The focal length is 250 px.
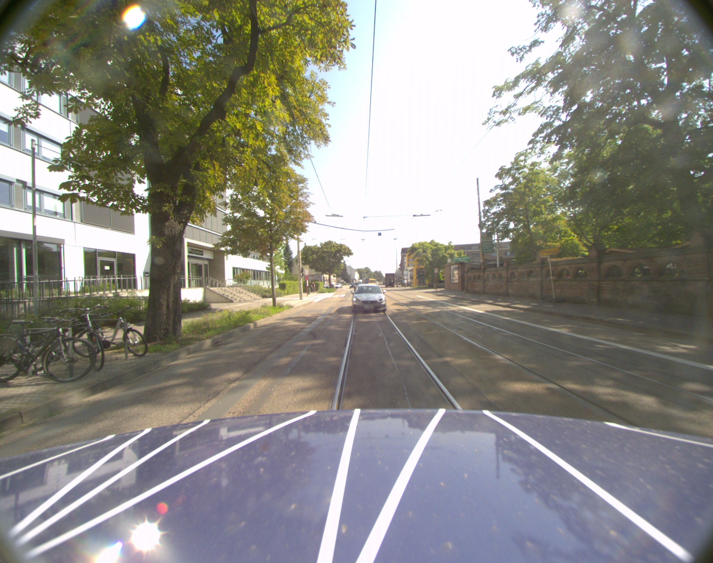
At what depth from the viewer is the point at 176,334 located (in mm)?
6706

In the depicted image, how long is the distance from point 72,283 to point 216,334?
36.7 ft

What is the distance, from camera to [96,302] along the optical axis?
1024 cm

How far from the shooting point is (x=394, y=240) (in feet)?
79.0

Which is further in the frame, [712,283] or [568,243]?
[568,243]

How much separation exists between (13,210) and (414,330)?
807 inches

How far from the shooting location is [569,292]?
1289 cm

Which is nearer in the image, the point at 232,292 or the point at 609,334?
the point at 609,334

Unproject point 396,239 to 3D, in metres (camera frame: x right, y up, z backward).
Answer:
(3.64, 4.29, -23.80)

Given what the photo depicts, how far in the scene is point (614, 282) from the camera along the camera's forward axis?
10.6 m

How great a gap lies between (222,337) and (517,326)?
9870 mm

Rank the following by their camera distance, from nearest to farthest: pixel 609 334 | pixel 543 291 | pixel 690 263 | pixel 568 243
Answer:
1. pixel 609 334
2. pixel 690 263
3. pixel 543 291
4. pixel 568 243

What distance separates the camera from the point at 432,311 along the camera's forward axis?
509 inches

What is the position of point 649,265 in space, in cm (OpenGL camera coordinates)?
(1079, 71, -926)

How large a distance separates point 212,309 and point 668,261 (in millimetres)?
21555

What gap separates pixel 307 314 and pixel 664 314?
14.6m

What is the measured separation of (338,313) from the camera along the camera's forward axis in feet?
45.2

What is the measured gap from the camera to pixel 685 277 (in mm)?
8256

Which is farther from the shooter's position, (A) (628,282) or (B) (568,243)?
(B) (568,243)

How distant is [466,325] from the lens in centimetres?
888

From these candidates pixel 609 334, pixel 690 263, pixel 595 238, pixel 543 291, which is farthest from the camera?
pixel 595 238

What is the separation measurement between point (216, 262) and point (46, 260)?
1263 centimetres

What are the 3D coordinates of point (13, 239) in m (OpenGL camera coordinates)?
(-16.97, 2.20, -12.35)
